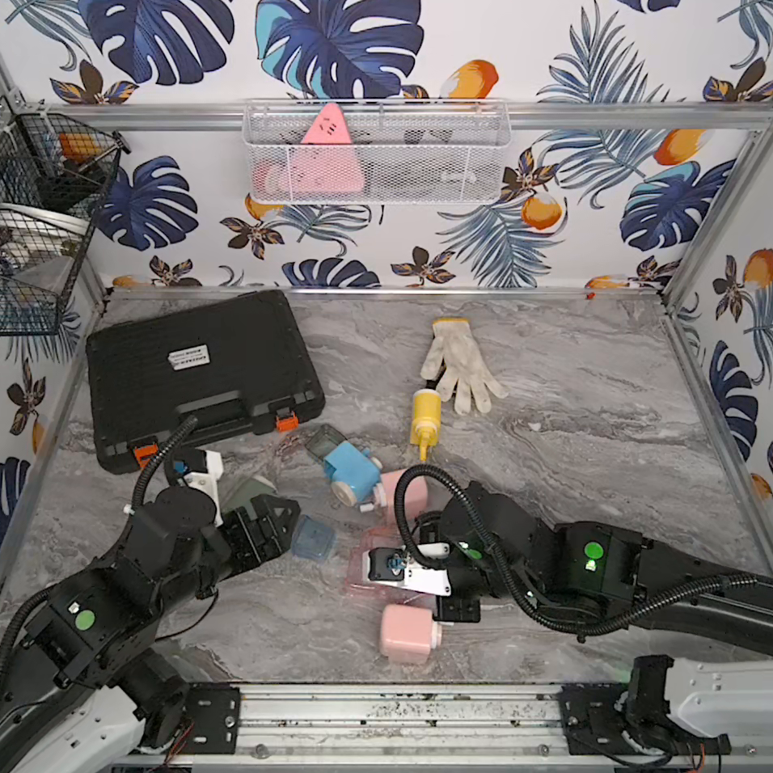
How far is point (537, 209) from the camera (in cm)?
112.0
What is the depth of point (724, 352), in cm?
111.0
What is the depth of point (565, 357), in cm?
114.3
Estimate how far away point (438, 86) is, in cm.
93.4
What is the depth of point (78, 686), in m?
0.48
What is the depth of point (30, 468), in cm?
103.7
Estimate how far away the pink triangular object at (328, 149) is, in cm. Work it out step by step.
Actual span ≈ 12.8 cm
Endpoints: (328, 106), (328, 192)
Span in pixels = 192 − 106 = 86 px
Focal length ≈ 600 px
Depth = focal length × actual span ÷ span in pixels = 600 × 12.8 ÷ 86 = 89.3 cm
